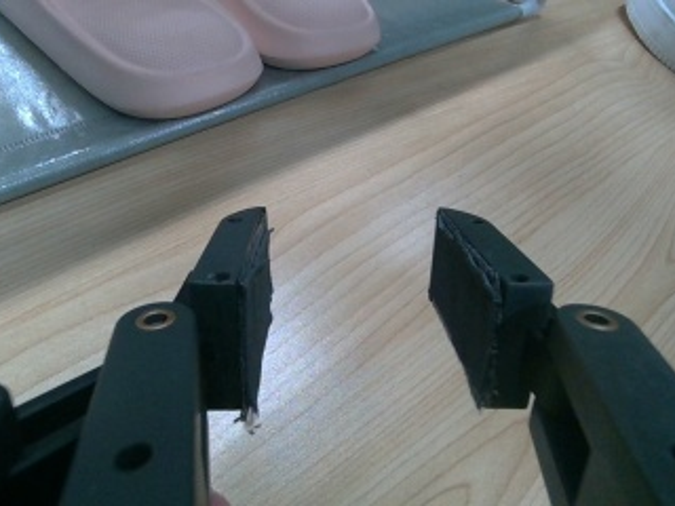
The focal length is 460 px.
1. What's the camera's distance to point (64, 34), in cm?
It's roughly 20.7 cm from the lens.
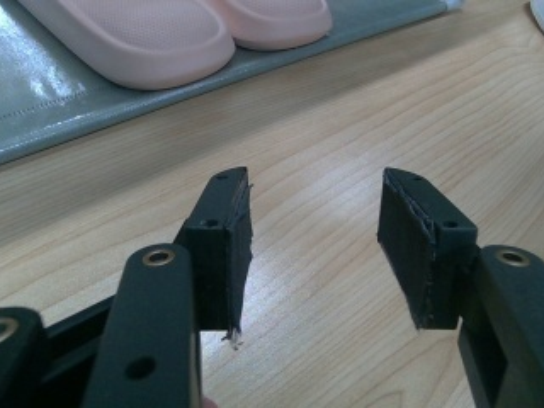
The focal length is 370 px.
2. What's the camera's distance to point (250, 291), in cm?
It's roughly 17.1 cm from the lens.
